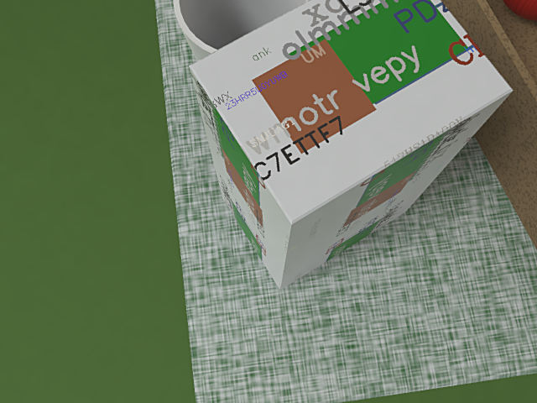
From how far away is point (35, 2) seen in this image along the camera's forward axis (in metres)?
1.467

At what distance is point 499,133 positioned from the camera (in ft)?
1.127

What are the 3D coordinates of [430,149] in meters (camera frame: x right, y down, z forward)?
(0.058, -0.019, 0.212)

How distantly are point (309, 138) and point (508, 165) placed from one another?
0.655ft

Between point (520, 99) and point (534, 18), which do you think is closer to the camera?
point (520, 99)

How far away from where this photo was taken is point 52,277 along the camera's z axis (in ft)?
4.194

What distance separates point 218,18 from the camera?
0.350 meters

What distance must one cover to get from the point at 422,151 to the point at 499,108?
0.502 ft

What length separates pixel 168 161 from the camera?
135.2 cm

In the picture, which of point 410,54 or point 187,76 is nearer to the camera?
point 410,54

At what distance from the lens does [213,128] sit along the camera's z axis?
9.15 inches

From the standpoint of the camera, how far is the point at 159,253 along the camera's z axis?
4.243ft

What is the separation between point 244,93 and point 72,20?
4.602 feet

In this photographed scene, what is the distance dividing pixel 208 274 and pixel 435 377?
0.143m

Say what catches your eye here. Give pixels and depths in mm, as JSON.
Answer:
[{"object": "box", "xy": [339, 121], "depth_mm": 197}]

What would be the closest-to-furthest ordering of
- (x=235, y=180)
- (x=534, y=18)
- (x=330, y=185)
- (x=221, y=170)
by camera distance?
(x=330, y=185), (x=235, y=180), (x=221, y=170), (x=534, y=18)

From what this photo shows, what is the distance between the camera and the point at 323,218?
21.2cm

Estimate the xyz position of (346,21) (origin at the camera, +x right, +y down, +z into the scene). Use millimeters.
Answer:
(28, -64, 208)
